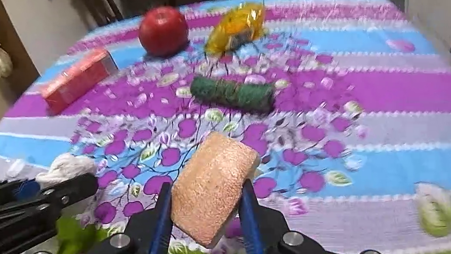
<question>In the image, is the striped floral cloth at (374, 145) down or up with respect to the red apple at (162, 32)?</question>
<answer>Down.</answer>
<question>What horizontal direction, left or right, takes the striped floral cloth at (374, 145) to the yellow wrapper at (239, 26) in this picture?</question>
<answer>Left.</answer>
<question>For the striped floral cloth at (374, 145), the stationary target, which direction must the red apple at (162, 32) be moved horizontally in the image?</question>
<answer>Right.</answer>
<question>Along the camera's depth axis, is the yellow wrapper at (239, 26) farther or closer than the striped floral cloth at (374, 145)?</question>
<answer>Farther.</answer>
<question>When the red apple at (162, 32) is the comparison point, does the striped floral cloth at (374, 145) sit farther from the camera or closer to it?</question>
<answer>Closer.</answer>
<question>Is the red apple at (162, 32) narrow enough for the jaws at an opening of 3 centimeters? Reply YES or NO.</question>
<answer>NO.</answer>
